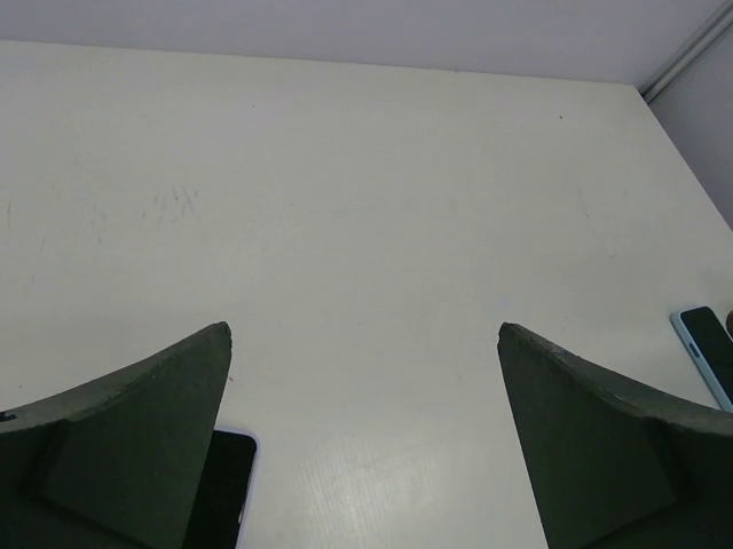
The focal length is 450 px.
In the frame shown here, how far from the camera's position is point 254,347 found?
41.8 cm

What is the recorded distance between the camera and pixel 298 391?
0.411 meters

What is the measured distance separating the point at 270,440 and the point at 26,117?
0.414 m

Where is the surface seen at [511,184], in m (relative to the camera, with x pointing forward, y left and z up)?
(0.621, -0.197, 0.135)

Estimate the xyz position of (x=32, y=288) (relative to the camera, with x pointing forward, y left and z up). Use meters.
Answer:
(0.386, 0.293, -0.006)

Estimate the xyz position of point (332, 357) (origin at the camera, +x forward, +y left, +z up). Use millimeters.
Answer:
(435, 35, -73)

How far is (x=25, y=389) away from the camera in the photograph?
0.352 metres

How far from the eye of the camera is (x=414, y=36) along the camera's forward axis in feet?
2.055

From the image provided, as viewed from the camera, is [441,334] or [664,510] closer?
[664,510]

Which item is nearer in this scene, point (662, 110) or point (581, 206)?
point (581, 206)

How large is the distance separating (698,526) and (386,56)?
68.6 cm

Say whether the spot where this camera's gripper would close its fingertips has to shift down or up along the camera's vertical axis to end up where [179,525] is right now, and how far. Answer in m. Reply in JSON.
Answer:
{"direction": "down", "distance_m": 0.043}

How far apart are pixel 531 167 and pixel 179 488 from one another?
0.648 m

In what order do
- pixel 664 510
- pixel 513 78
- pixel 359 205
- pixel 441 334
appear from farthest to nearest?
1. pixel 513 78
2. pixel 359 205
3. pixel 441 334
4. pixel 664 510

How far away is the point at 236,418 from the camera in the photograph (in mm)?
386

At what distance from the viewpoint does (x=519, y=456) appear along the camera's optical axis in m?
0.443

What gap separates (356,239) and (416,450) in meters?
0.230

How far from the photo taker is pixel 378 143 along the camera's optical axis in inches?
22.93

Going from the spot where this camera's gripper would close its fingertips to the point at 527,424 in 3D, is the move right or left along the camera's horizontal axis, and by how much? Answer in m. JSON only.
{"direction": "right", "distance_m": 0.045}

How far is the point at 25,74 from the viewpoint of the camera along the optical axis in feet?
1.575

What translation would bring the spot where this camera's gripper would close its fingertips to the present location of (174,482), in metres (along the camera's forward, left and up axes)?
(-0.043, 0.045, -0.031)

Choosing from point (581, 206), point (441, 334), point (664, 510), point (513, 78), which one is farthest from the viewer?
point (513, 78)

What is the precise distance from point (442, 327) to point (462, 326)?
2.4 cm

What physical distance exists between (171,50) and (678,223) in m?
0.765

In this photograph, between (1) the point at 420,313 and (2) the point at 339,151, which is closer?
(1) the point at 420,313

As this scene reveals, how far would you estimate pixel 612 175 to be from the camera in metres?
0.697

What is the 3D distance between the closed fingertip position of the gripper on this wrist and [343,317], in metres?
0.310
